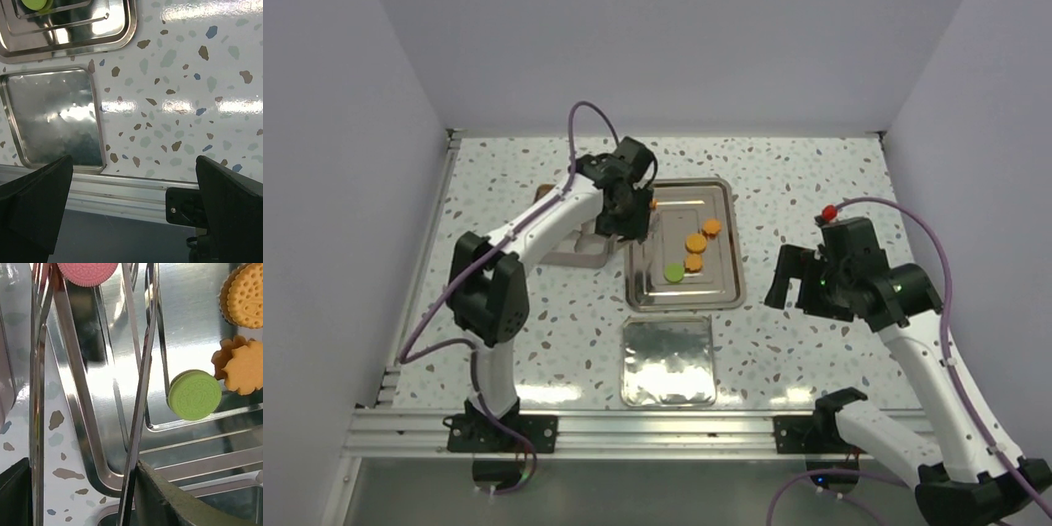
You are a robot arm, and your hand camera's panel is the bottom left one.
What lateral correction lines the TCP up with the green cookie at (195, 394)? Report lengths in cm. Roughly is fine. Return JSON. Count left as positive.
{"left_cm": -9}

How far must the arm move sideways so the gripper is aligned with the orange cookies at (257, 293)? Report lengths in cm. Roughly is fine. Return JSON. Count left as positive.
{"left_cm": -13}

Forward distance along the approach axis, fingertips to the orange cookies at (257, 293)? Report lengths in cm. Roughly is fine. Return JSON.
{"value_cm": 12}

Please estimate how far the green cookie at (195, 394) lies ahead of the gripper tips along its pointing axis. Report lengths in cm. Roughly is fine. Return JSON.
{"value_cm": 9}

